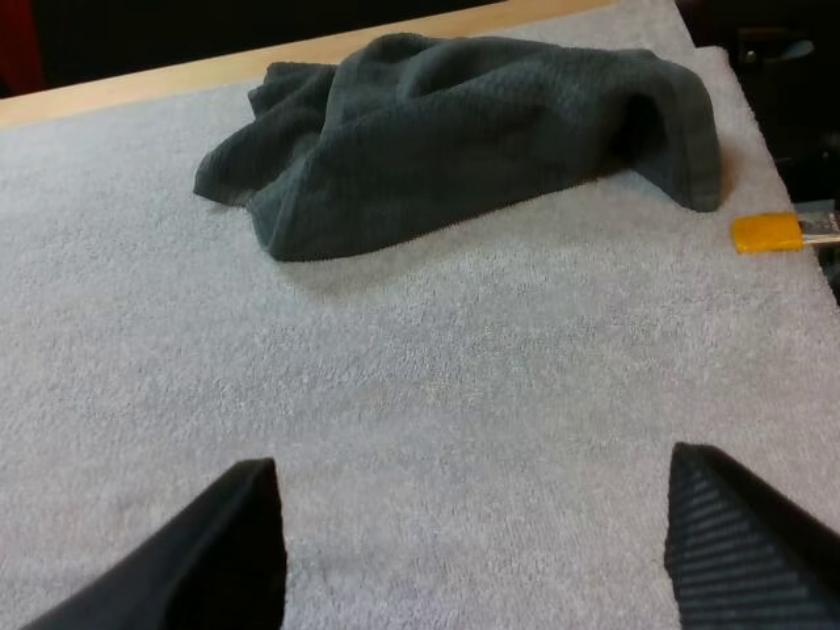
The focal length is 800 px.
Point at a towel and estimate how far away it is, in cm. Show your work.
Pixel: (460, 133)
Opposite edges: (198, 167), (710, 103)
Size in pixels = sqrt((710 - 198)^2 + (167 - 103)^2) = 516 px
Physical size ≈ 34.4 cm
Distance from the camera = focal length * physical size / size in pixels = 800 * 34.4 / 516 = 53.3 cm
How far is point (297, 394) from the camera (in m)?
0.440
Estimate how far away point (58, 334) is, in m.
0.514
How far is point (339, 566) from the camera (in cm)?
36.5
